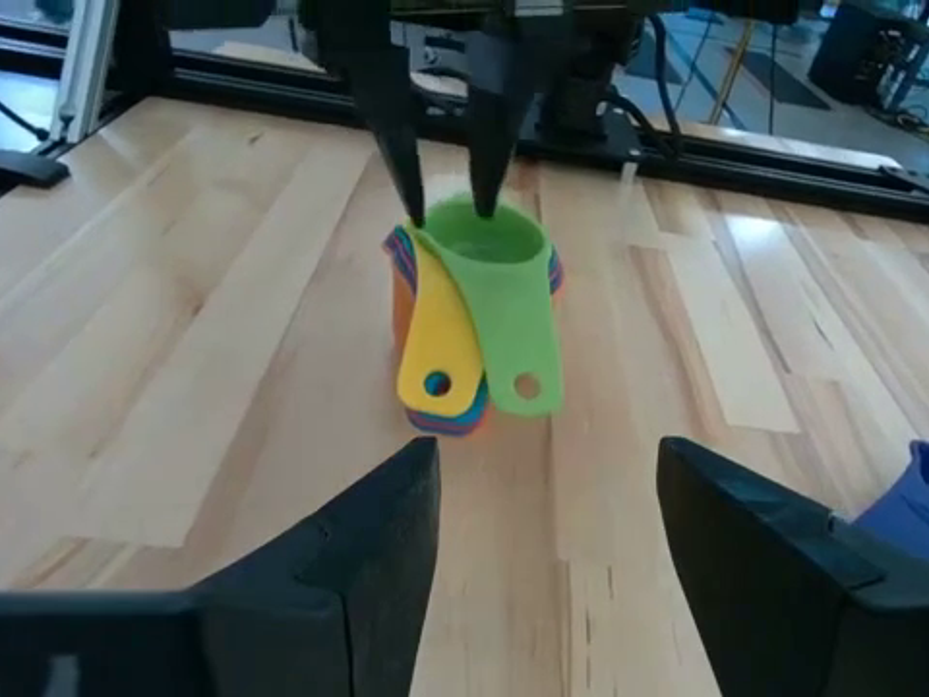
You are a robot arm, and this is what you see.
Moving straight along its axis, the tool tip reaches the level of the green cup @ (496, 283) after 7 inches.
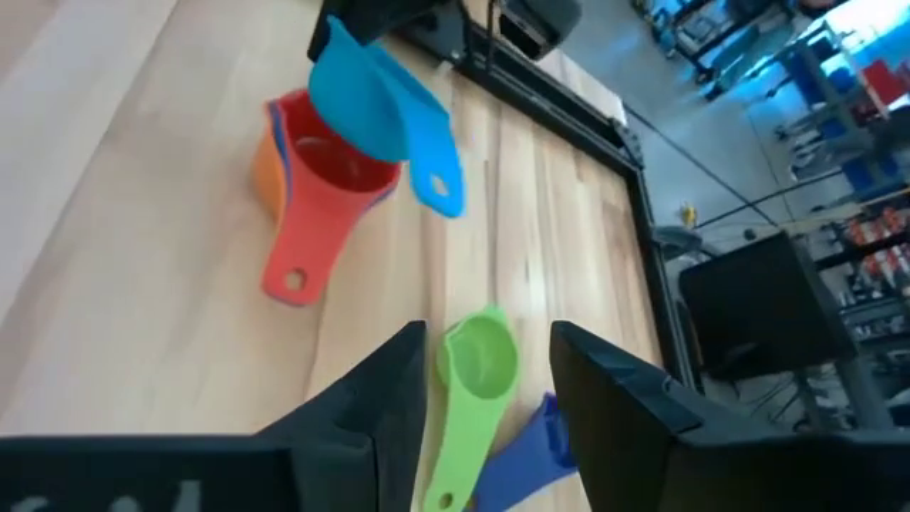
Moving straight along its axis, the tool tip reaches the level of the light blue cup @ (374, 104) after 5 inches.
